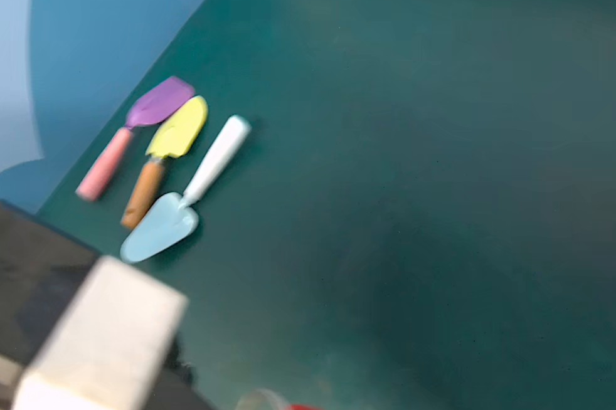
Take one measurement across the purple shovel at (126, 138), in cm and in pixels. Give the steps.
Actual size ≈ 20.6 cm
Opposite edges: (76, 193), (181, 80)
Apparent size = √((181 − 76)² + (193 − 80)²) = 154 px
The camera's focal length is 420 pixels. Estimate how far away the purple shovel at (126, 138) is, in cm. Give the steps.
Distance from the camera = focal length × actual size ÷ apparent size = 420 × 20.6 ÷ 154 = 56.2 cm
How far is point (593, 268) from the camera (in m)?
0.314
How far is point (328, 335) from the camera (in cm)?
38.0
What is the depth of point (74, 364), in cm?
9.1
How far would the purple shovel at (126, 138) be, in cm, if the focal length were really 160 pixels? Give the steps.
Distance from the camera = focal length × actual size ÷ apparent size = 160 × 20.6 ÷ 154 = 21.4 cm
